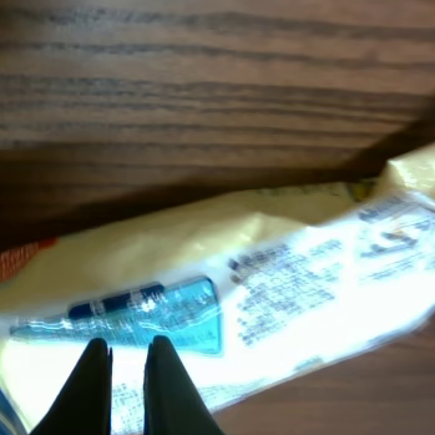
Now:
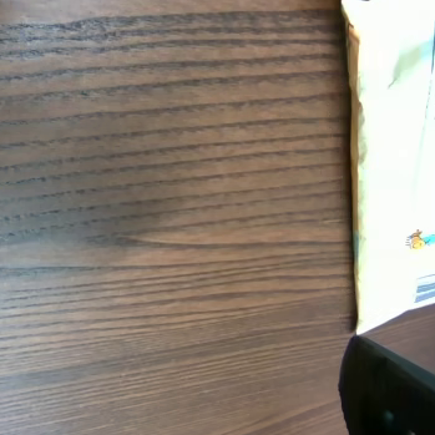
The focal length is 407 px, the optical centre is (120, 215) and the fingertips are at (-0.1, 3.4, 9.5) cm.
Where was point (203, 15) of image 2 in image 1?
[301, 89]
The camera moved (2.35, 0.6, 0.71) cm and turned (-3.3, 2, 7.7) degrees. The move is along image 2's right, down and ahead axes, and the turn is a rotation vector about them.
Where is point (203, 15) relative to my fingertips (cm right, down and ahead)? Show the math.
Match in image 1: (301, 89)
Lens distortion: small
Without the rotation = (301, 89) rotated by (3.3, -2, -7.7) degrees = (268, 42)
Shift in x = 268 - 203 = 65 px
Pixels from centre = 268 - 120 = 148 px
Depth = (focal length * move right - pixels from centre * move ahead) / shift = (407 * 2.35 - 148 * 0.71) / 65 = (956.45 - 105.08) / 65 = 851.37 / 65 = 13.1 cm
Right of the camera = (x - centre x) * depth / focal length = (203 - 120) * 13.1 / 407 = 2.7 cm
Down from the camera = (y - centre y) * depth / focal length = (15 - 215) * 13.1 / 407 = -6.4 cm
From the fingertips = (right, down, depth) - fingertips = (2.7, -6.4, 13.1) - (-0.1, 3.4, 9.5) = (2.8, -9.8, 3.6) cm
If I closed now, would that point be between the fingertips? no
